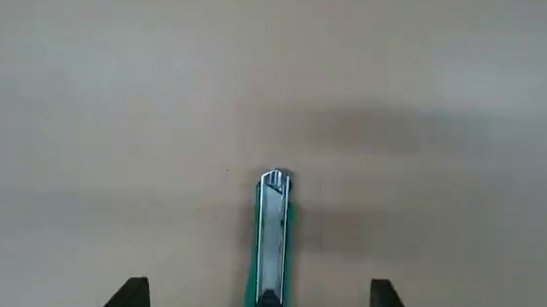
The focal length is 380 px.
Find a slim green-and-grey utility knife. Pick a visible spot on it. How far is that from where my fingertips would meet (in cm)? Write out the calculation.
Where the fingertips would meet: pixel (262, 285), depth ≈ 15.6 cm
Slim green-and-grey utility knife: pixel (266, 305), depth ≈ 28.7 cm
Forward = object depth − fingertip depth = 28.7 − 15.6 = 13.1 cm
Right of the fingertips ≈ -0.4 cm
Down from the fingertips ≈ 5.9 cm
Straight-line distance = √(forward² + right² + down²) = √(13.1² + (-0.4)² + 5.9²) = 14.4 cm
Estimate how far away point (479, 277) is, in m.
0.308
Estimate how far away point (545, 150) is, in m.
0.291
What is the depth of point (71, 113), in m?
0.283
